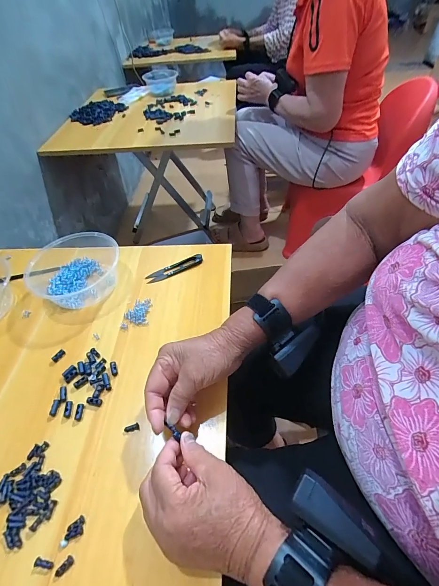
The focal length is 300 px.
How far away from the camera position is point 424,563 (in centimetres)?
23.2

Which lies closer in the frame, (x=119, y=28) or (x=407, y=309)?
(x=407, y=309)

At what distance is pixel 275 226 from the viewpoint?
4.519 feet

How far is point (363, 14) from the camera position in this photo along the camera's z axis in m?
0.685

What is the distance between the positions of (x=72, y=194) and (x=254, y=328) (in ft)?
3.242

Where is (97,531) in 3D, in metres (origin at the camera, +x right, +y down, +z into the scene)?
(-0.120, 0.233, 0.289)

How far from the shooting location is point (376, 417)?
0.874 feet

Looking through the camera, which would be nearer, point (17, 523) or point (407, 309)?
point (407, 309)

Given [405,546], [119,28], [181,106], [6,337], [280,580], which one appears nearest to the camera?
[280,580]

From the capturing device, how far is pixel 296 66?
0.815 metres

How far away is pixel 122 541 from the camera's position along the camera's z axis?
11.12 inches

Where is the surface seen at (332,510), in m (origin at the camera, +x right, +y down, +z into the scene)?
(0.088, 0.170, 0.230)

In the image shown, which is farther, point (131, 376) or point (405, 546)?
point (131, 376)

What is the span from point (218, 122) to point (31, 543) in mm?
1044

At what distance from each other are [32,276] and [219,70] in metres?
2.320

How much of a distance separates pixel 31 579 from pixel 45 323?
0.298 m

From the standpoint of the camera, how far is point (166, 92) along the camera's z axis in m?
1.138

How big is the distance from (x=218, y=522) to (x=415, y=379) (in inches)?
7.69

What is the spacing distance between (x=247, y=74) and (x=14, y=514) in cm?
115.0

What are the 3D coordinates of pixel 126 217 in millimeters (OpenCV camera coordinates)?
(-455, -368, 1440)

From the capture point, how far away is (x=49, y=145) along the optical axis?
843 mm

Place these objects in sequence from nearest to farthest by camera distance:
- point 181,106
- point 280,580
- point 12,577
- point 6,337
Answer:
point 280,580
point 12,577
point 6,337
point 181,106

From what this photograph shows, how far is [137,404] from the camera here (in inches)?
14.29
